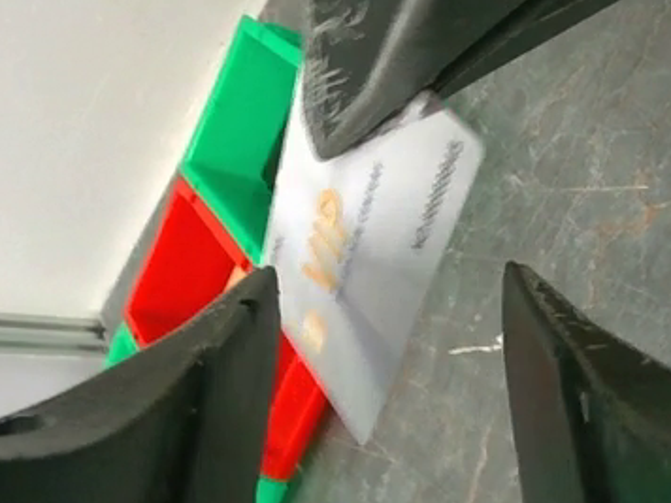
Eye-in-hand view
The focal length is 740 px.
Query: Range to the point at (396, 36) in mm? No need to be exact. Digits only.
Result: 102
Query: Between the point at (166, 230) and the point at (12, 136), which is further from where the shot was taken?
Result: point at (12, 136)
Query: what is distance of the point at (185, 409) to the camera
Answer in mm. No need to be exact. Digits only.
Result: 85
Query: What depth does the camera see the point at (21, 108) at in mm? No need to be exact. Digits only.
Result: 656
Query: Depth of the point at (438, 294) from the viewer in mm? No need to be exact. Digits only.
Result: 424
